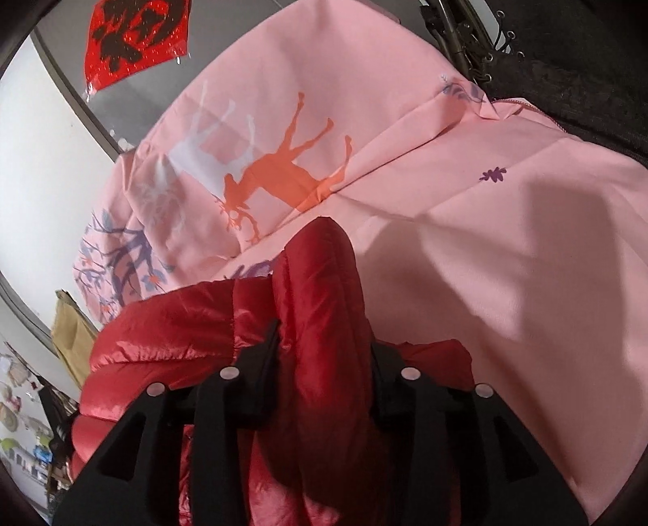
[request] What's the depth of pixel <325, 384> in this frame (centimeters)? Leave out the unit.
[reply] 7.6
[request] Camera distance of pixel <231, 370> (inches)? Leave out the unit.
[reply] 3.0
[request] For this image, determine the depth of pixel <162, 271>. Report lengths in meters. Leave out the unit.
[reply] 0.422
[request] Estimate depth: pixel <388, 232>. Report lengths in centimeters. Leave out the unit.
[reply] 20.7
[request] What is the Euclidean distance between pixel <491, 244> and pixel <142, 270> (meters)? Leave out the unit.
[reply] 0.559
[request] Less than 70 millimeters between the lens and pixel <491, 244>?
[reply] nope
